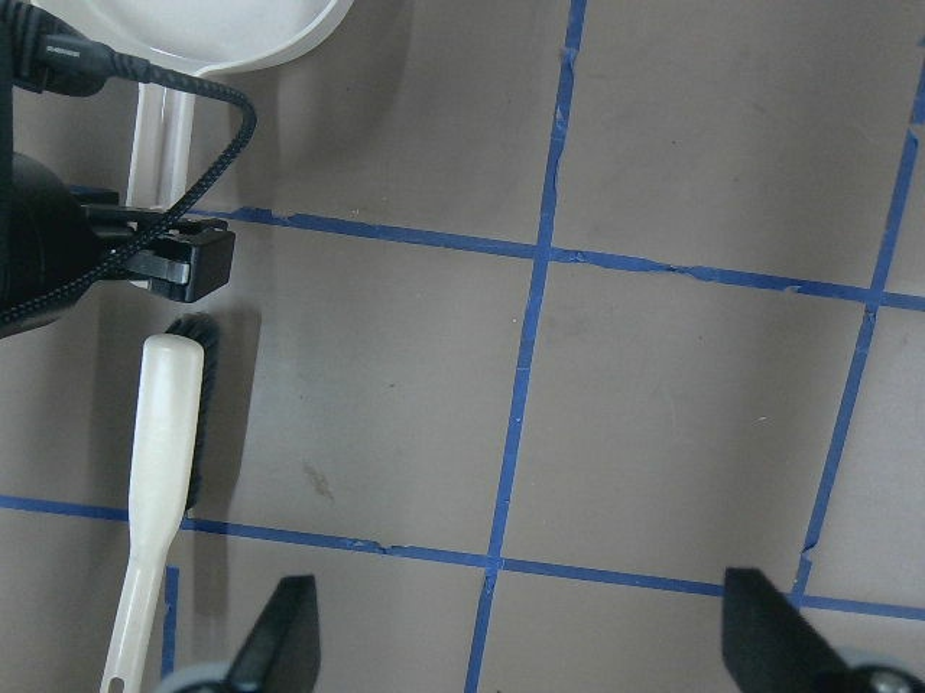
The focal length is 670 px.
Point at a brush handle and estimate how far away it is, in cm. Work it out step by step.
Position in the image: (171, 361)
Edge pixels: (128, 512), (181, 519)
Size in pixels = √((181 - 128)² + (519 - 512)²) = 53 px
True size ≈ 3.3 cm
Depth = focal length · true size / size in pixels = 670 · 3.3 / 53 = 41.7 cm
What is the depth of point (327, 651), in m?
0.535
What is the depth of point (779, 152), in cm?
45.7
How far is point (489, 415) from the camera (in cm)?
49.6
